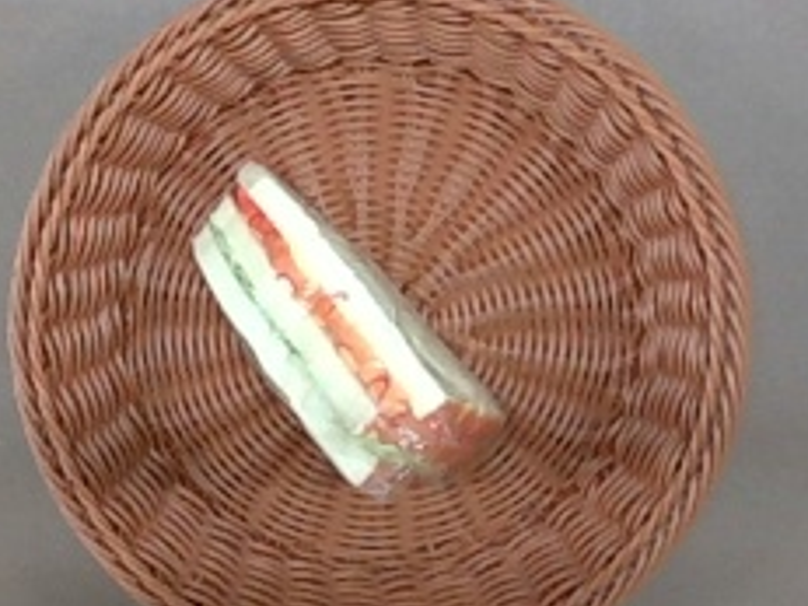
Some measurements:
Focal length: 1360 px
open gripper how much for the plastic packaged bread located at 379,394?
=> Approx. 5.6 cm
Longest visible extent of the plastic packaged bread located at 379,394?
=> Approx. 13.7 cm
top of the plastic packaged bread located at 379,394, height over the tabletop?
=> Approx. 13.0 cm
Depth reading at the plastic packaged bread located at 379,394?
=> Approx. 47.1 cm
